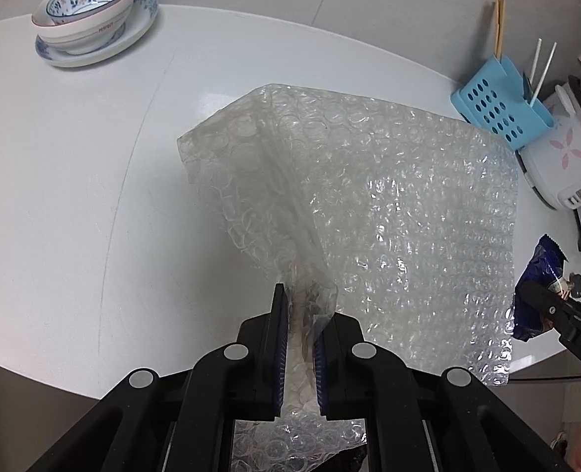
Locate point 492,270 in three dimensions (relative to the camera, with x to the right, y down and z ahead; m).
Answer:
(0.120, 0.022, 0.154)

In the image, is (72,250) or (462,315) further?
(72,250)

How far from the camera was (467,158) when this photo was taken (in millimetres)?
159

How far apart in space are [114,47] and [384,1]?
0.402 meters

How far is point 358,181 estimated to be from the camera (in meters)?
0.145

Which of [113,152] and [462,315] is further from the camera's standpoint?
[113,152]

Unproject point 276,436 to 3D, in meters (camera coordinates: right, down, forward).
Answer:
(-0.007, 0.100, 0.128)

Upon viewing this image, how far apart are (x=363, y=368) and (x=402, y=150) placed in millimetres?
119

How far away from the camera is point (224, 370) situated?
7.0 cm

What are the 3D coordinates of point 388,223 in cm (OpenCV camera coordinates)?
(4.8, -0.6, 14.6)

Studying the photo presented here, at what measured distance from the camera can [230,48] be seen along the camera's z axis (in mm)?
367

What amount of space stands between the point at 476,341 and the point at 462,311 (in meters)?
0.025

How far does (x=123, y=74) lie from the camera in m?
0.311

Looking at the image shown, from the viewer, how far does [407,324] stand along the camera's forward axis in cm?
14.2

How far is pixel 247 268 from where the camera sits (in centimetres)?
28.6

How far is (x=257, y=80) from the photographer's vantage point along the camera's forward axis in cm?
35.9

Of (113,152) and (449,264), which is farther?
(113,152)

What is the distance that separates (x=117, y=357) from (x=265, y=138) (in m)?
0.232

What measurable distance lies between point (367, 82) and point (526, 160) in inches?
14.27

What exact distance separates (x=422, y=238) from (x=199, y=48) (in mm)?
384

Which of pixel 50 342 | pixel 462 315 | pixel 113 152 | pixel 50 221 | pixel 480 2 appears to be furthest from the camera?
pixel 480 2

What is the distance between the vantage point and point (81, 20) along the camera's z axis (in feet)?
0.735

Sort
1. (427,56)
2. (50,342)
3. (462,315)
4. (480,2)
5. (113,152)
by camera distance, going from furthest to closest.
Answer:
1. (427,56)
2. (480,2)
3. (113,152)
4. (50,342)
5. (462,315)
